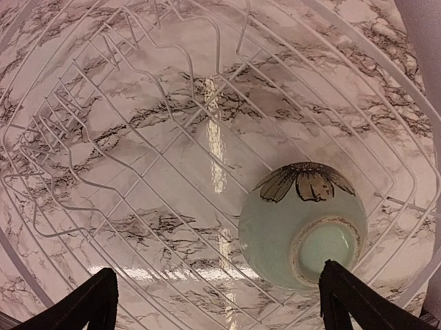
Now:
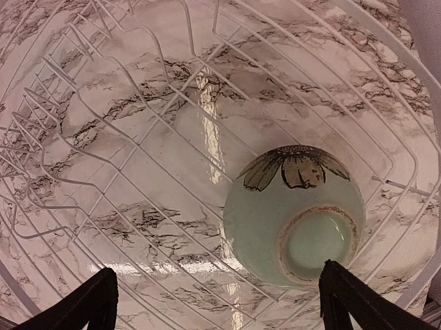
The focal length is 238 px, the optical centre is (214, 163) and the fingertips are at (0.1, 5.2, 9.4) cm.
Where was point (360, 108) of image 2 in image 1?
[366, 130]
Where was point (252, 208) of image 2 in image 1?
[268, 217]
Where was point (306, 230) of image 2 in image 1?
[316, 238]
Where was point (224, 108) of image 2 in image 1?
[242, 124]
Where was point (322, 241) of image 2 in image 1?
[330, 248]
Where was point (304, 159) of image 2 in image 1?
[315, 175]
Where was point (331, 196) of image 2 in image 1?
[339, 209]
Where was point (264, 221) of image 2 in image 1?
[279, 229]
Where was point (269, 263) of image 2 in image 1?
[281, 267]
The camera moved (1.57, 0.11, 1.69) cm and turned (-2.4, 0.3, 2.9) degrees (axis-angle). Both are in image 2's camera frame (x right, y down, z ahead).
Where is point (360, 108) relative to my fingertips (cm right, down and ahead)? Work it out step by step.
In image 1: (366, 130)
Lens distortion: too large to triangulate
Estimated depth ≈ 19.9 cm
Right of the camera ≈ 14.3 cm
Down from the camera ≈ -5.3 cm
Offset = (right, down, depth) - fingertips = (14.3, -5.3, 19.9) - (0.1, 5.2, 9.4) = (14.2, -10.5, 10.5) cm
Between the fingers? no
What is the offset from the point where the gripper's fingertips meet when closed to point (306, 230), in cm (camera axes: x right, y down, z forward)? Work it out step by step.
In image 1: (316, 238)
Lens distortion: too large to triangulate
Estimated depth ≈ 12.6 cm
Right of the camera ≈ 5.2 cm
Down from the camera ≈ 3.9 cm
Offset = (right, down, depth) - fingertips = (5.2, 3.9, 12.6) - (0.1, 5.2, 9.4) = (5.1, -1.3, 3.2) cm
Between the fingers? no
